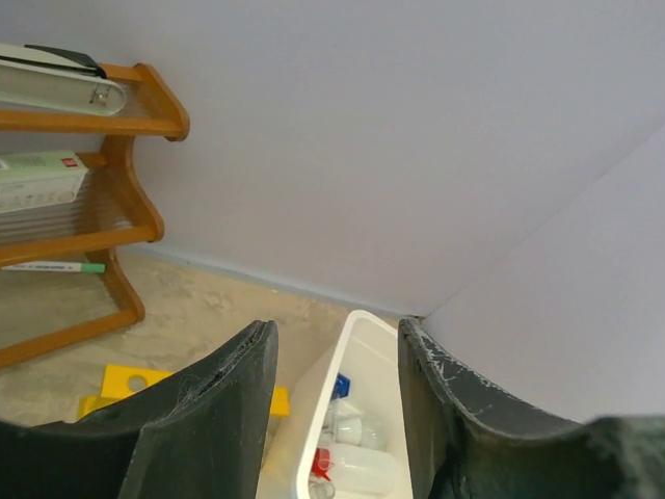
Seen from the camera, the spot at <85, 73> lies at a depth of 436 mm.
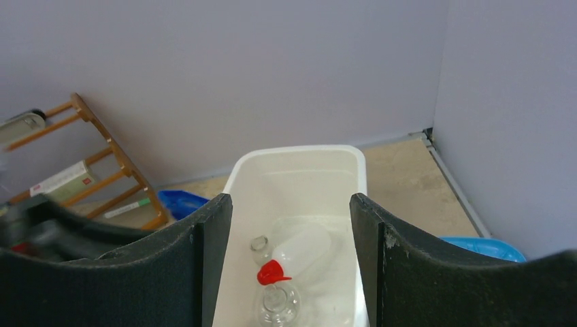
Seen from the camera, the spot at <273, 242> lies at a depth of 604 mm.
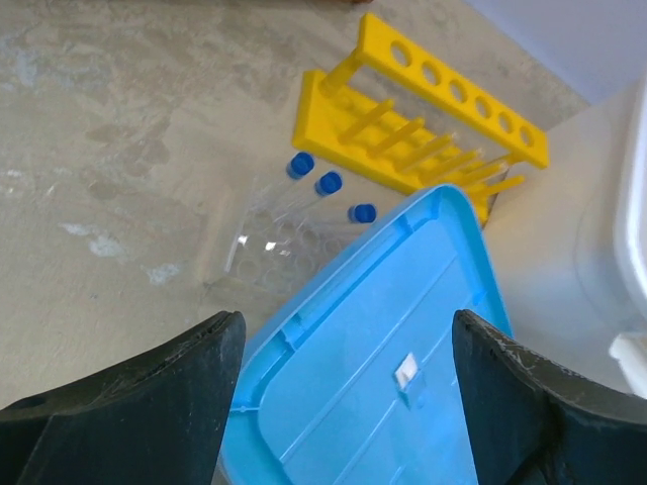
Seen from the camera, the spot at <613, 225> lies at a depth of 304 mm.
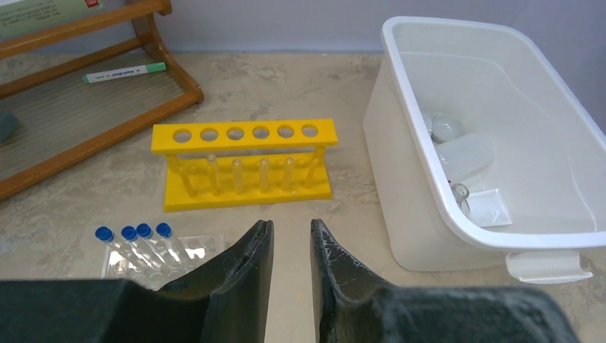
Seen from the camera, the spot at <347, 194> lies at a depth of 469 mm.
